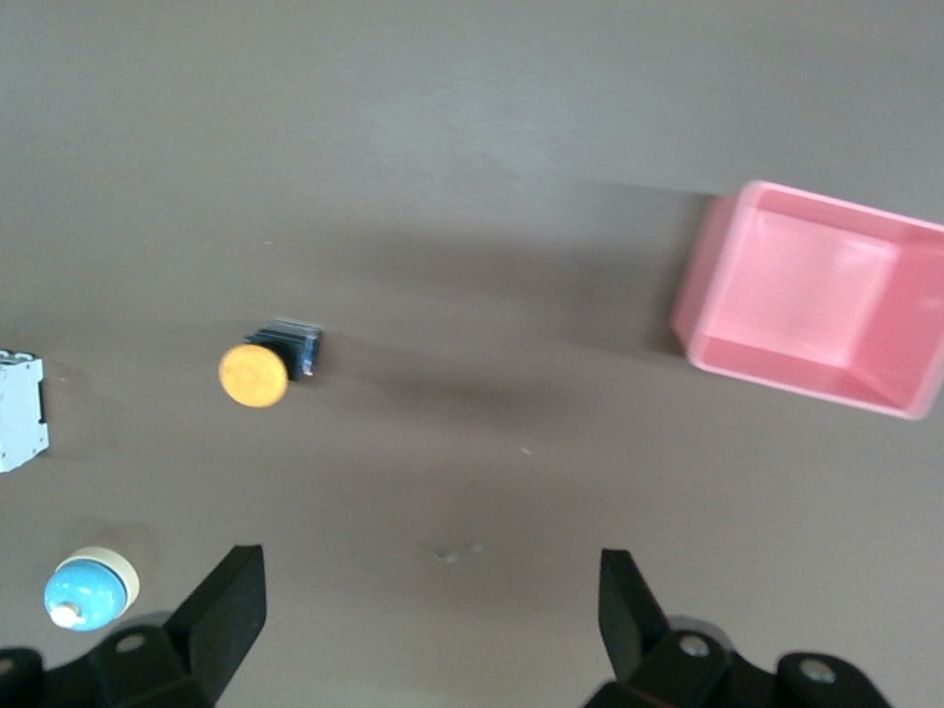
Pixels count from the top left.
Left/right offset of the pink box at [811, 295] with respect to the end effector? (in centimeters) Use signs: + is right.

+25

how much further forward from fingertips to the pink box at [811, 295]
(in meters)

0.24

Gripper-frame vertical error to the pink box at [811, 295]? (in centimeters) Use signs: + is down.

-7

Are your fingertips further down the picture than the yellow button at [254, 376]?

Yes

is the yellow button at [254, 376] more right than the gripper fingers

No

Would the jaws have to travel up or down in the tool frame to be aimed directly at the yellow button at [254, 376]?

up

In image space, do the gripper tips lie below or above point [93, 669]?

Above

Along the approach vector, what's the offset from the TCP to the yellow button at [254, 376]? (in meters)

0.18

